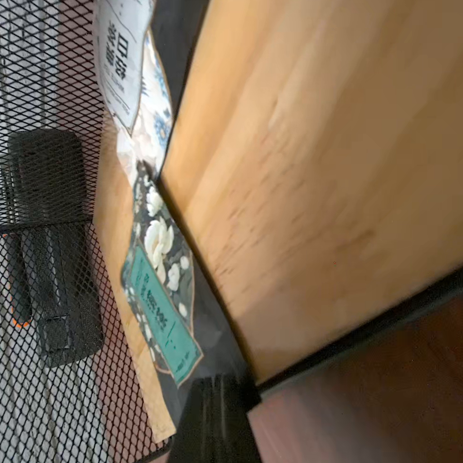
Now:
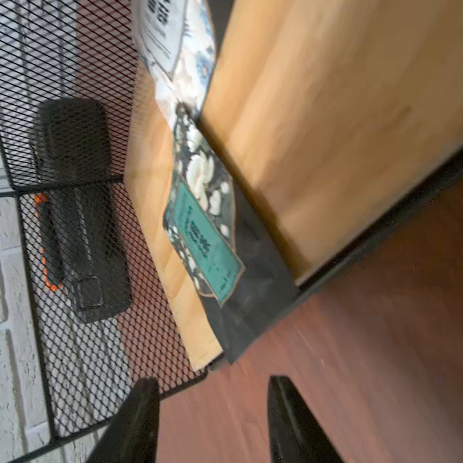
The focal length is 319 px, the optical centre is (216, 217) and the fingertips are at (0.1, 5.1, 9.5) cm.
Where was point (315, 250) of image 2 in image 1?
[273, 356]
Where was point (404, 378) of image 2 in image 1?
out of view
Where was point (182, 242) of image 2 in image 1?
[139, 307]
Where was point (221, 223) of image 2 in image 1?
[179, 301]
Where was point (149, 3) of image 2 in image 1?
[107, 55]
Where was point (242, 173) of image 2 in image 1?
[199, 251]
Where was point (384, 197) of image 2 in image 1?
[345, 322]
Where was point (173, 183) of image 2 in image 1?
[130, 244]
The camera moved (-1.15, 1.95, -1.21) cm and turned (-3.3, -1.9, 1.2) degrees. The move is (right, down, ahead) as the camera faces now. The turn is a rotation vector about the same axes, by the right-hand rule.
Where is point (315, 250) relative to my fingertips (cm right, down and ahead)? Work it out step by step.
Match in image 1: (273, 356)
Lens distortion: small
With the camera's turn undone = (273, 356) rotated by (3.3, 1.9, -1.2) degrees = (285, 334)
Parallax in y = 334 - 250 = 84 px
Pixels from centre = 334 - 217 = 117 px
Depth = (focal length * move down - pixels from centre * move ahead) / parallax = (319 * 1.95 - 117 * (-1.21)) / 84 = (622.05 - (-141.57)) / 84 = 763.62 / 84 = 9.1 cm
Right of the camera = (x - centre x) * depth / focal length = (315 - 216) * 9.1 / 319 = 2.8 cm
Down from the camera = (y - centre y) * depth / focal length = (250 - 217) * 9.1 / 319 = 0.9 cm
Offset = (right, down, depth) - fingertips = (2.8, 0.9, 9.1) - (0.1, 5.1, 9.5) = (2.7, -4.2, -0.4) cm
Between the fingers? no
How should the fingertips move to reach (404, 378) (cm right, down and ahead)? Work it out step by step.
Match in image 1: out of view, so can't triangulate
Depth ~ 9.1 cm
Right of the camera ~ 5.4 cm
Down from the camera ~ 4.3 cm
Offset = (right, down, depth) - fingertips = (5.4, 4.3, 9.1) - (0.1, 5.1, 9.5) = (5.3, -0.8, -0.4) cm
Between the fingers? no
